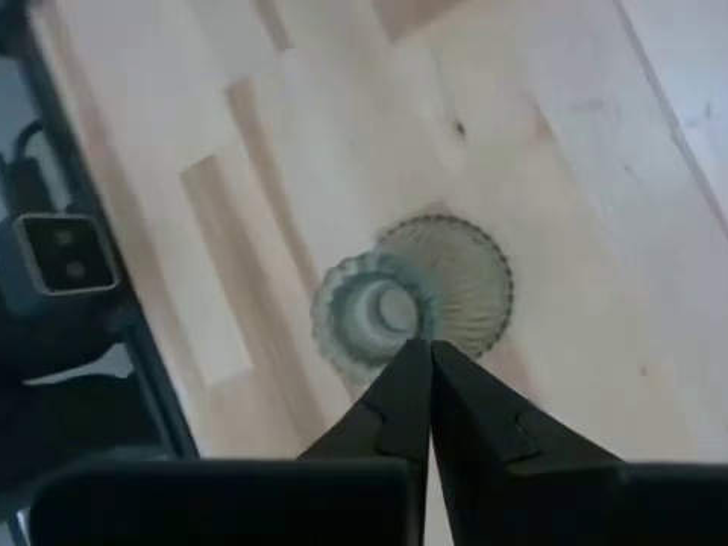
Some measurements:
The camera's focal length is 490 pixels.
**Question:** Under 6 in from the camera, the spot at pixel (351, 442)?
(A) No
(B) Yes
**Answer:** B

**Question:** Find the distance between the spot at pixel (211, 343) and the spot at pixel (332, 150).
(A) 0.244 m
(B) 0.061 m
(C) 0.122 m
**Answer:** C

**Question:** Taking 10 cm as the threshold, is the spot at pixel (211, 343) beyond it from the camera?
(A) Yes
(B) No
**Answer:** A

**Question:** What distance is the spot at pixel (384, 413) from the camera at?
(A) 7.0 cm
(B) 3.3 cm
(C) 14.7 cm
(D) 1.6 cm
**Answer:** A

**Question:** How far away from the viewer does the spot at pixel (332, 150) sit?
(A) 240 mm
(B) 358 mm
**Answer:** A

